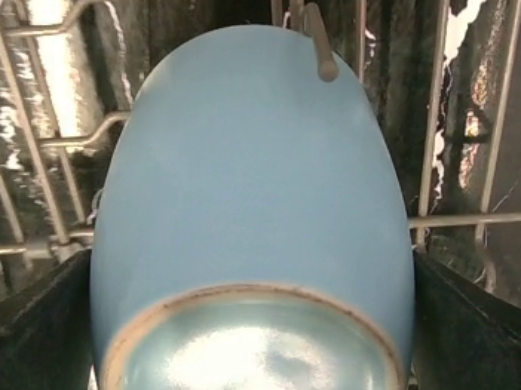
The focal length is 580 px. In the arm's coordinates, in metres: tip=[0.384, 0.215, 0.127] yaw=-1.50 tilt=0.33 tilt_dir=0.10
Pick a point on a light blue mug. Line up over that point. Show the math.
Light blue mug: pixel (251, 248)
Where the gripper would land: (252, 267)
Gap right in the image ≈ 0.001 m
Gap up in the image ≈ 0.031 m
Image right, in the arm's axes = (cos(yaw), sin(yaw)) = (cos(-1.50), sin(-1.50)) = (0.071, -0.997)
Image up, in the arm's axes = (-sin(yaw), cos(yaw)) = (0.997, 0.071)
Move = gap right · image right + gap up · image up = 0.001 · (0.071, -0.997) + 0.031 · (0.997, 0.071) = (0.031, 0.001) m
Target = tip + move = (0.384, 0.215) + (0.031, 0.001) = (0.415, 0.216) m
Distance to move = √(0.031² + 0.001²) = 0.031 m
Lined up to begin with (within 0.02 m)? 0.031 ≥ 0.02, so no
